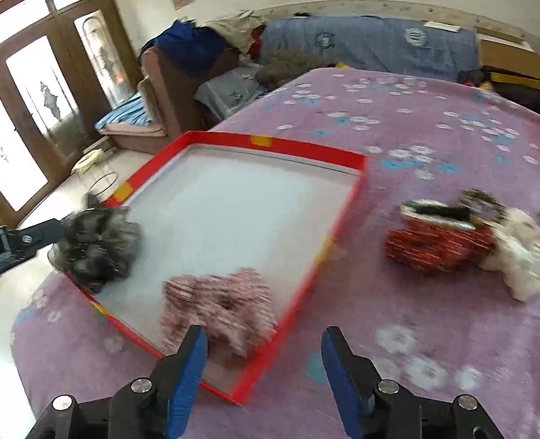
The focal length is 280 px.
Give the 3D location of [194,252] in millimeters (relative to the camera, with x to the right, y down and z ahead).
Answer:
(-70, 30, 252)

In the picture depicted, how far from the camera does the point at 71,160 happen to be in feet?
8.96

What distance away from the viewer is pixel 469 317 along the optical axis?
16.3cm

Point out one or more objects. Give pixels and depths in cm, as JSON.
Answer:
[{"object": "grey-black scrunchie", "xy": [100, 246], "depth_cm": 23.2}, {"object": "pink patterned scrunchie", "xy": [223, 305], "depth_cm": 17.8}, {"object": "white floor", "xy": [72, 199], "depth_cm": 224.4}]

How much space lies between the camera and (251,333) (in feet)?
0.53

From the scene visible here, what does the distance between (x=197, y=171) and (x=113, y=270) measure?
167mm

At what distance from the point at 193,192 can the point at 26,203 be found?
3423 millimetres

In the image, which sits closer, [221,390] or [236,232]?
[221,390]

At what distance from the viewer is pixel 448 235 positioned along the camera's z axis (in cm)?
18.0

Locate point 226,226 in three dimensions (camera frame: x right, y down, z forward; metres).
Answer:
(-0.042, 0.007, 0.269)

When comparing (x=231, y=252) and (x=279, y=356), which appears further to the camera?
(x=231, y=252)

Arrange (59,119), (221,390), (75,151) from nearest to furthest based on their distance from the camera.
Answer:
(221,390) → (59,119) → (75,151)

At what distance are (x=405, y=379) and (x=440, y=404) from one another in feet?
0.34

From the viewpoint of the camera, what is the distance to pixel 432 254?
17.4 cm

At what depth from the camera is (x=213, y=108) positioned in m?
1.65

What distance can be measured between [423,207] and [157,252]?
0.837 feet

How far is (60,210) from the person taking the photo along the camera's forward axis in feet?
7.11

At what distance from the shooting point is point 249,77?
170.5 centimetres
